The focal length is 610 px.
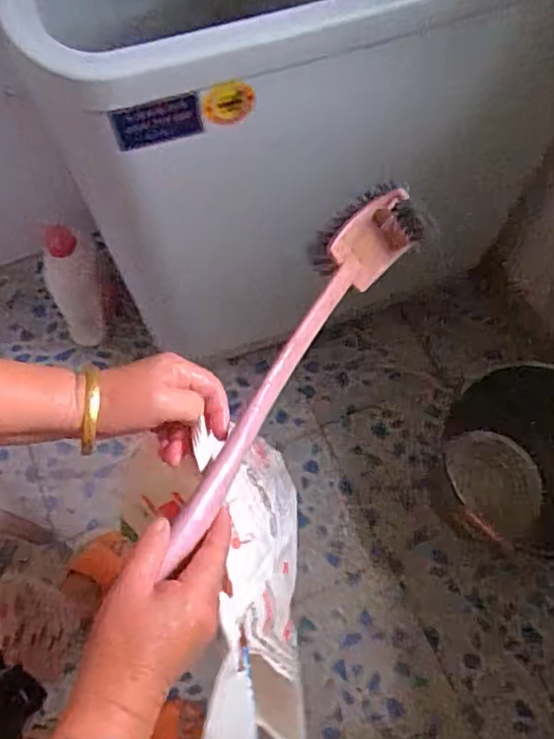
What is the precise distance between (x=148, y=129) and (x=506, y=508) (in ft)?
3.54

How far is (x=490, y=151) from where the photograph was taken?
0.99m

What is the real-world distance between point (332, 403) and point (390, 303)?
266 millimetres

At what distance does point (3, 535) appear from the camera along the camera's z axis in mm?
1290

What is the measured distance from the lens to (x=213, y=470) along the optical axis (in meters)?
0.44

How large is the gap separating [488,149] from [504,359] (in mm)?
512

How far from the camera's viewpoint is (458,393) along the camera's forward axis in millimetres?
1399

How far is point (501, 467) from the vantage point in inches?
53.58

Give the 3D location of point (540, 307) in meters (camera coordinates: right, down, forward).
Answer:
(0.541, -0.128, 1.271)

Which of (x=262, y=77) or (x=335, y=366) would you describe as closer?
(x=262, y=77)

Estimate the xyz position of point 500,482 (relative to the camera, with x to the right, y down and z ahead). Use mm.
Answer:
(489, 247, 1353)

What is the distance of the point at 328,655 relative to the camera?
1.22m

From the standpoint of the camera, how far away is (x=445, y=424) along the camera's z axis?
4.578 ft

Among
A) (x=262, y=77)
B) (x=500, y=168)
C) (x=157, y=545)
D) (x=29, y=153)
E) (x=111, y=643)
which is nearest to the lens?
(x=111, y=643)

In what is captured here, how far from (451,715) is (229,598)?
3.142 ft

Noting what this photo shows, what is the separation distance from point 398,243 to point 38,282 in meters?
1.17

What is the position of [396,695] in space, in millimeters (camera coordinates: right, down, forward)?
(233, 638, 1211)

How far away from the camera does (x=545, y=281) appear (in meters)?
1.24

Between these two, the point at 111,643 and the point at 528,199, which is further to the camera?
the point at 528,199

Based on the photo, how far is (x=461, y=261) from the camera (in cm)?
129.6

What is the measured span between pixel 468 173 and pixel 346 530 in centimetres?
75.6

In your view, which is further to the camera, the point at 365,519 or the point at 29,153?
the point at 365,519

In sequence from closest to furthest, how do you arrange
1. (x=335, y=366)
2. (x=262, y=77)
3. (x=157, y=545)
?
(x=157, y=545) < (x=262, y=77) < (x=335, y=366)
